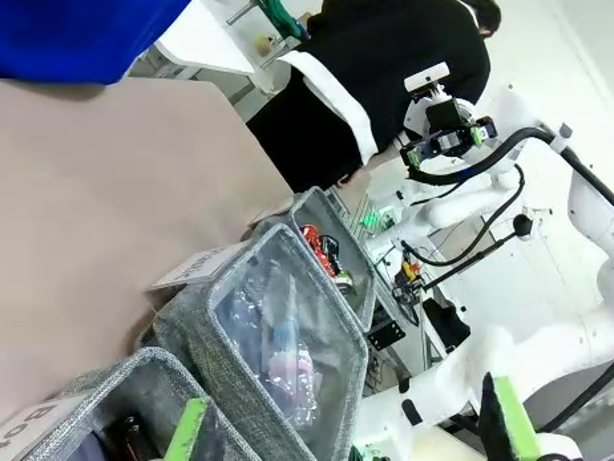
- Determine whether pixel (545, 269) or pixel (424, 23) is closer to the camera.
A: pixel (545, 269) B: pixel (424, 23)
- B
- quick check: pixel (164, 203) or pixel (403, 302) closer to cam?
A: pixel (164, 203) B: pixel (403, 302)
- A
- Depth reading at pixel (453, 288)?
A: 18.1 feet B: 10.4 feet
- B
